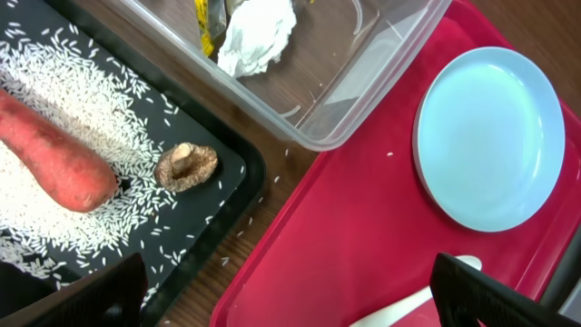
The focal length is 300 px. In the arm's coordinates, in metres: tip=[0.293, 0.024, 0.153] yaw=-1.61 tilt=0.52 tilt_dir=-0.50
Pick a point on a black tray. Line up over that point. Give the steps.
Black tray: at (242, 183)
Where the gripper would land: (243, 205)
Gap right in the image ≈ -0.001 m
Gap up in the image ≈ 0.018 m
Image right, in the arm's axes = (cos(yaw), sin(yaw)) = (cos(-1.61), sin(-1.61)) = (-0.039, -0.999)
Image up, in the arm's axes = (-sin(yaw), cos(yaw)) = (0.999, -0.039)
Move = gap right × image right + gap up × image up = -0.001 × (-0.039, -0.999) + 0.018 × (0.999, -0.039) = (0.018, 0.000) m
Goal = tip + move = (0.293, 0.024) + (0.018, 0.000) = (0.311, 0.024) m
Length of the move = √(0.018² + 0.000²) = 0.018 m
Already lined up (within 0.02 m)? 0.018 < 0.02, so yes
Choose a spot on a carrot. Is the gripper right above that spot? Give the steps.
Carrot: at (69, 169)
Where the gripper would land: (243, 205)
Gap right in the image ≈ -0.114 m
Gap up in the image ≈ 0.030 m
Image right, in the arm's axes = (cos(yaw), sin(yaw)) = (cos(-1.61), sin(-1.61)) = (-0.039, -0.999)
Image up, in the arm's axes = (-sin(yaw), cos(yaw)) = (0.999, -0.039)
Move = gap right × image right + gap up × image up = -0.114 × (-0.039, -0.999) + 0.030 × (0.999, -0.039) = (0.034, 0.113) m
Goal = tip + move = (0.293, 0.024) + (0.034, 0.113) = (0.327, 0.137) m
Length of the move = √(0.034² + 0.113²) = 0.118 m
Lined up (within 0.02 m)? 0.118 ≥ 0.02, so no
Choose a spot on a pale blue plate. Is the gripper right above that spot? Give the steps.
Pale blue plate: at (488, 142)
Where the gripper would land: (243, 205)
Gap right in the image ≈ 0.261 m
Gap up in the image ≈ 0.061 m
Image right, in the arm's axes = (cos(yaw), sin(yaw)) = (cos(-1.61), sin(-1.61)) = (-0.039, -0.999)
Image up, in the arm's axes = (-sin(yaw), cos(yaw)) = (0.999, -0.039)
Move = gap right × image right + gap up × image up = 0.261 × (-0.039, -0.999) + 0.061 × (0.999, -0.039) = (0.051, -0.263) m
Goal = tip + move = (0.293, 0.024) + (0.051, -0.263) = (0.344, -0.239) m
Length of the move = √(0.051² + (-0.263)²) = 0.268 m
Lined up (within 0.02 m)? 0.268 ≥ 0.02, so no
